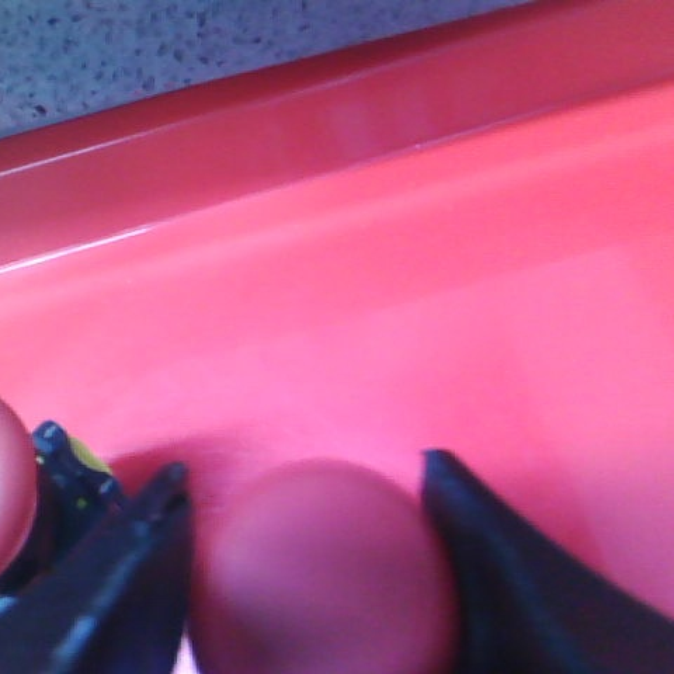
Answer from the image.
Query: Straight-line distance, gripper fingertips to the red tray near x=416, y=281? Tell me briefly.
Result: Approximately 10.5cm.
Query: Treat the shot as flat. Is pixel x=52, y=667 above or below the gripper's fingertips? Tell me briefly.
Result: In the shot, pixel x=52, y=667 is below the gripper's fingertips.
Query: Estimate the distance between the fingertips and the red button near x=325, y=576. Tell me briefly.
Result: Distance is 2.6cm.
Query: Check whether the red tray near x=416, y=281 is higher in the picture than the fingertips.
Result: Yes.
